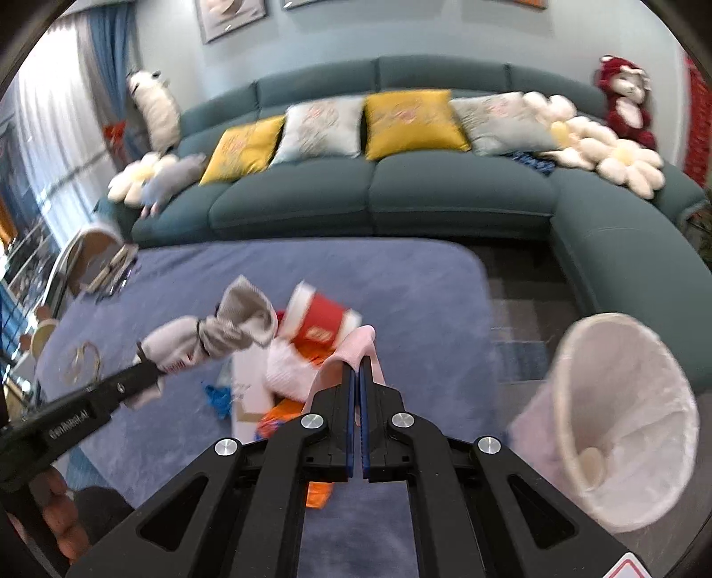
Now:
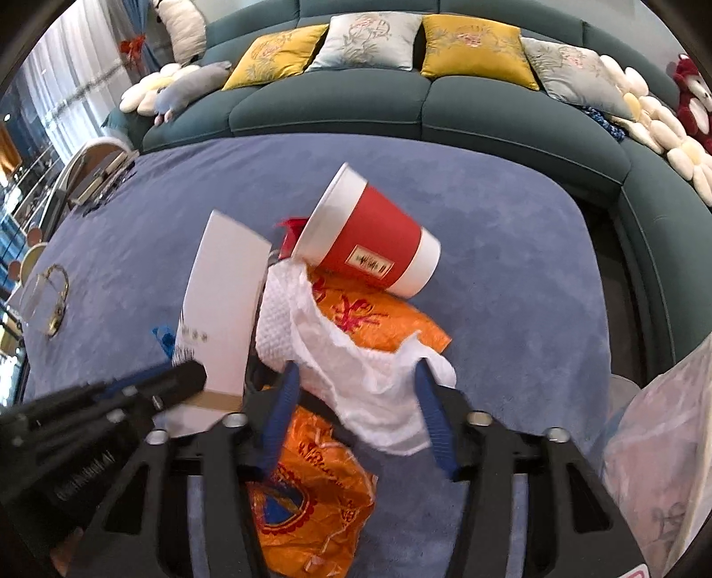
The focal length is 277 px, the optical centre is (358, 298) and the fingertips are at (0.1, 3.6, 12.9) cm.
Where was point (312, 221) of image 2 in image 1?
[286, 317]
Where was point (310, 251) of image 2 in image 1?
[288, 332]
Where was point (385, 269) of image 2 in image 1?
[328, 337]
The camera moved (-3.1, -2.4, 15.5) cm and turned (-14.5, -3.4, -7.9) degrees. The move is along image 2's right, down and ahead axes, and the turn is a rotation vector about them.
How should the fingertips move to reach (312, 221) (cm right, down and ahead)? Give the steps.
Match in image 1: (286, 317)
Lens distortion: too large to triangulate
Depth ≈ 15.2 cm
Right of the camera ≈ -2.6 cm
Down from the camera ≈ -4.4 cm
From the fingertips = (right, down, depth) − fingertips = (-2.6, -4.4, 15.2) − (0.1, 3.6, 12.9) = (-2.7, -8.0, 2.3) cm
Between the fingers? no
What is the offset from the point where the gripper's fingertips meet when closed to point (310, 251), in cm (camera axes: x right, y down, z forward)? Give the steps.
Match in image 1: (288, 332)
Lens distortion: small
With the camera's turn undone = (288, 332) rotated by (14.5, 3.4, 7.9) degrees = (306, 253)
Parallax in x = 306 − 310 = -4 px, too small to triangulate
Depth ≈ 16.4 cm
Right of the camera = (x − centre x) × depth ÷ focal length = (310 − 358) × 16.4 ÷ 277 = -2.8 cm
Down from the camera = (y − centre y) × depth ÷ focal length = (251 − 298) × 16.4 ÷ 277 = -2.8 cm
From the fingertips = (right, down, depth) − fingertips = (-2.8, -2.8, 16.4) − (0.1, 3.6, 12.9) = (-2.9, -6.4, 3.5) cm
Between the fingers? no
